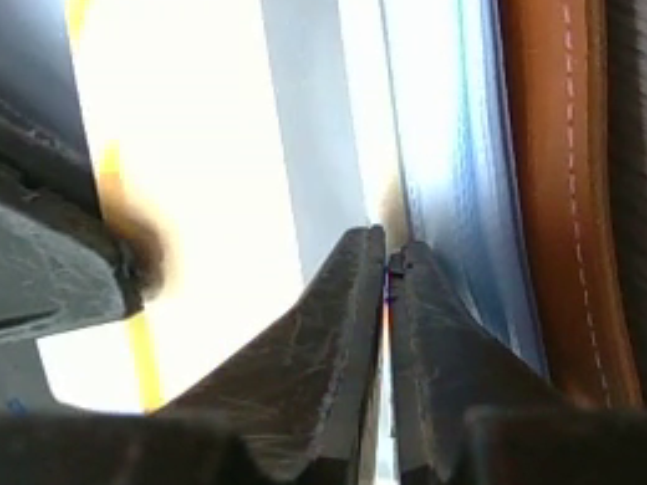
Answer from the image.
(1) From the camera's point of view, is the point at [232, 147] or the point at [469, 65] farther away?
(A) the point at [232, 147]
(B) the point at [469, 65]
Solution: A
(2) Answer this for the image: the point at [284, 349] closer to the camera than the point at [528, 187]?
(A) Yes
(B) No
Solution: A
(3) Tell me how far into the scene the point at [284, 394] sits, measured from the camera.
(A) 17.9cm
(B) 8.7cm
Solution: B
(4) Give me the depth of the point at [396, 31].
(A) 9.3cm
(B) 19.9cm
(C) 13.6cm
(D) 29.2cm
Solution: C
